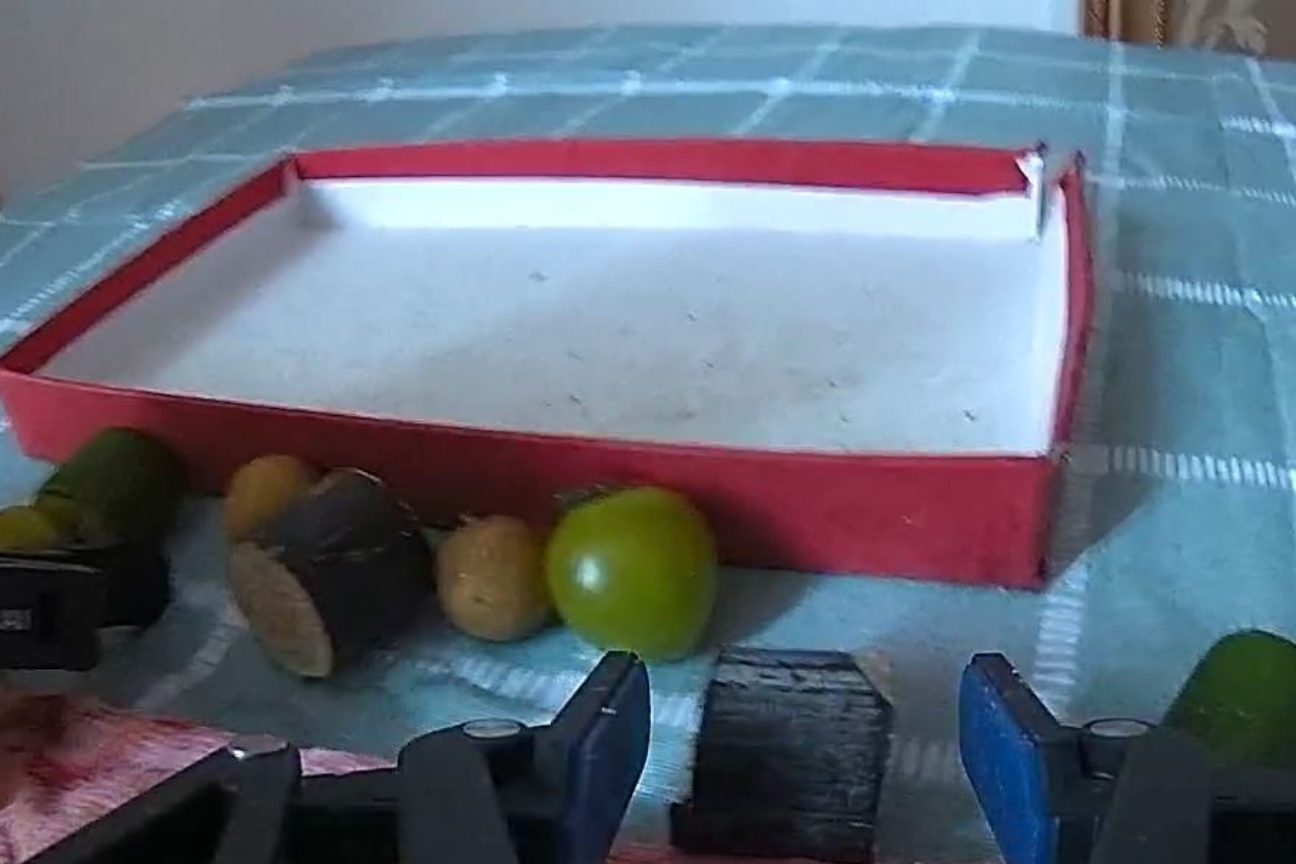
the dark block measured width ... 0.029 metres
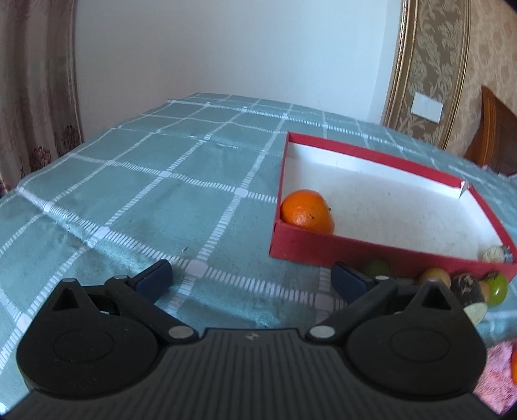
the orange measured width ... 0.037 metres
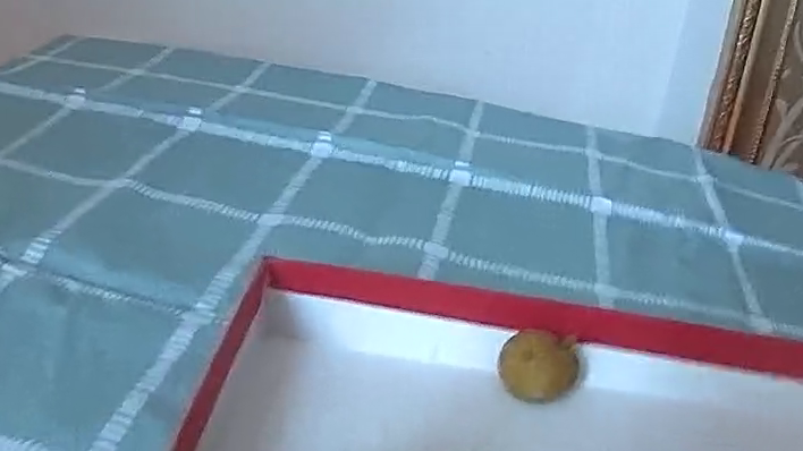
the small brownish fruit measured width ... 0.034 metres
